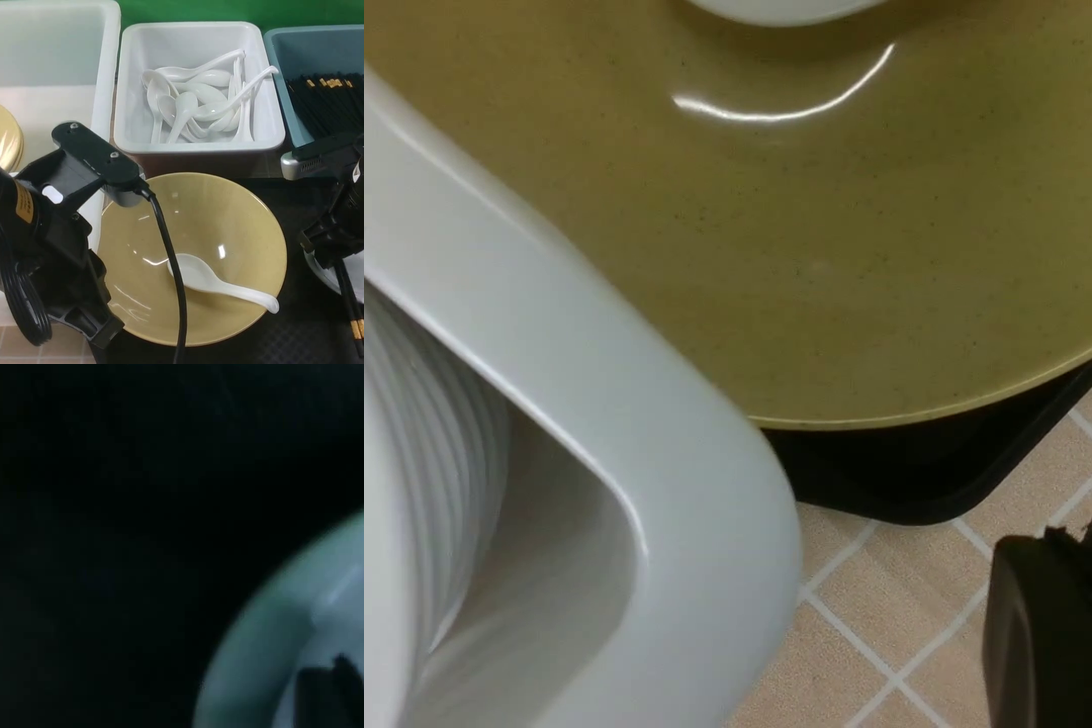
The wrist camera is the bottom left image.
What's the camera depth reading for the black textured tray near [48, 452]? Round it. The depth is 0.14 m.
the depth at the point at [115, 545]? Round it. Its depth is about 0.15 m.
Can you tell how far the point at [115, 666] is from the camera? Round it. Roughly 0.15 m.
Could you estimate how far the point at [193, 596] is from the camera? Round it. Maybe 0.15 m.
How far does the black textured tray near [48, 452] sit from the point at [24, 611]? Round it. I'd say 0.03 m.
